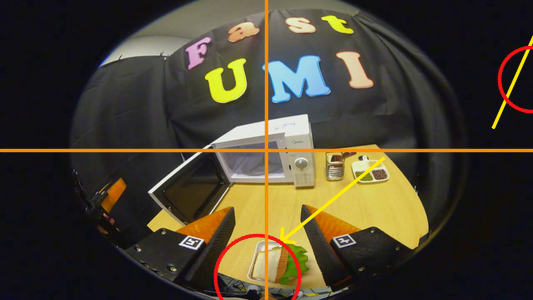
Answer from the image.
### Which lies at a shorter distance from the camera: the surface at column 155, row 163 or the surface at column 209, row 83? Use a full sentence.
Checking the surface at column 155, row 163 against the surface at column 209, row 83, the one with less depth is the surface at column 209, row 83.

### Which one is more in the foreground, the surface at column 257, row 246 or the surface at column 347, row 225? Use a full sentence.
Comparing the surface at column 257, row 246 and the surface at column 347, row 225, the smaller distance from the camera belongs to the surface at column 347, row 225.

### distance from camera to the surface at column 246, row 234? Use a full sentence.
Measured from the camera, the surface at column 246, row 234 is 0.338 metres away.

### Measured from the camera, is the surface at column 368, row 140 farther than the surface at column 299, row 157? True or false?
true

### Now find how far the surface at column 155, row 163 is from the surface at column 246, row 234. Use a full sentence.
The estimated distance from the surface at column 155, row 163 to the surface at column 246, row 234 is 1.231 metres.

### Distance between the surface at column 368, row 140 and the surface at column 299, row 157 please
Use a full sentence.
The segment joining the surface at column 368, row 140 and the surface at column 299, row 157 has a length of 0.583 metres.

